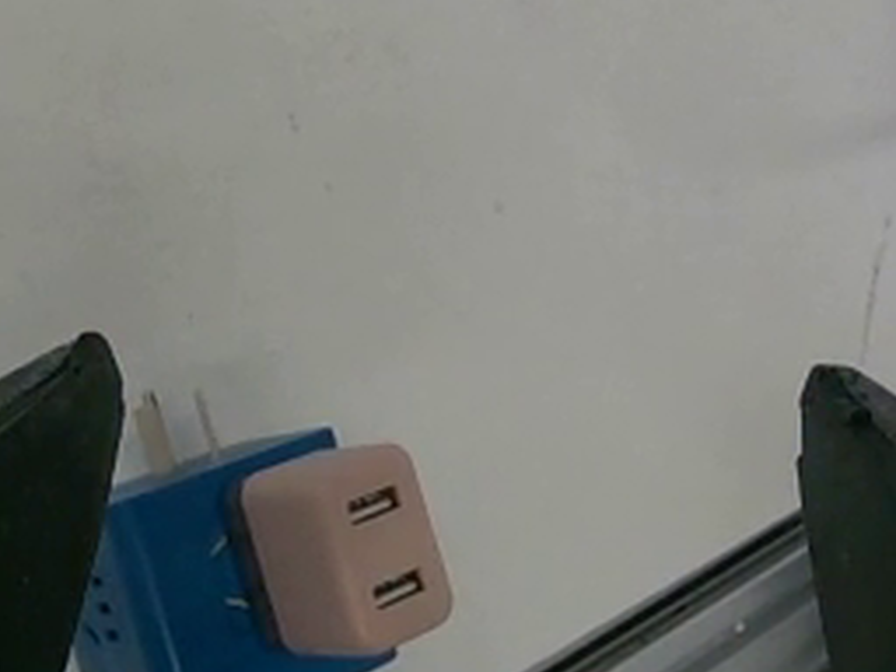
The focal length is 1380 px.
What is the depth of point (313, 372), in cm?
39.9
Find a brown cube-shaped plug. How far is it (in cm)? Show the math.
Location: (334, 519)
Edges: (317, 457), (374, 652)
Apparent span = √((374 - 317)² + (652 - 457)²) = 203 px
Actual span ≈ 4.1 cm
Distance from the camera = focal length · actual span / apparent span = 1380 · 4.1 / 203 = 27.9 cm
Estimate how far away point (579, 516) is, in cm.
44.2
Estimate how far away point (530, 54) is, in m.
0.470
